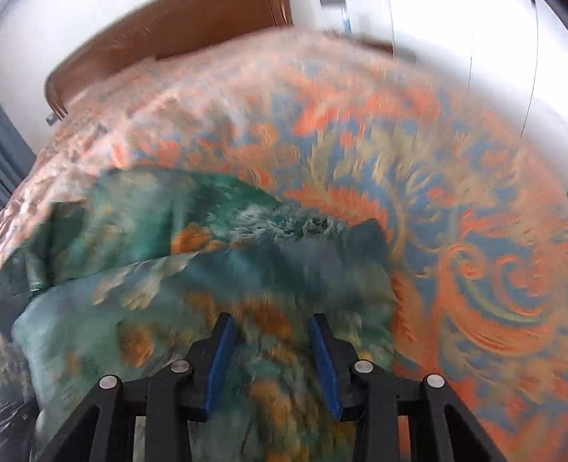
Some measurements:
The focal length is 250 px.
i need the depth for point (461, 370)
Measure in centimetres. 8.2 cm.
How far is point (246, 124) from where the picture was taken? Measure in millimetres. 239 mm.
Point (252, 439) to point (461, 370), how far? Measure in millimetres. 101 mm.
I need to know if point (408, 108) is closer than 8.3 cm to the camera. No.
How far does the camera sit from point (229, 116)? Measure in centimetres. 26.0 cm.
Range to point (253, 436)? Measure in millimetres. 73 mm.
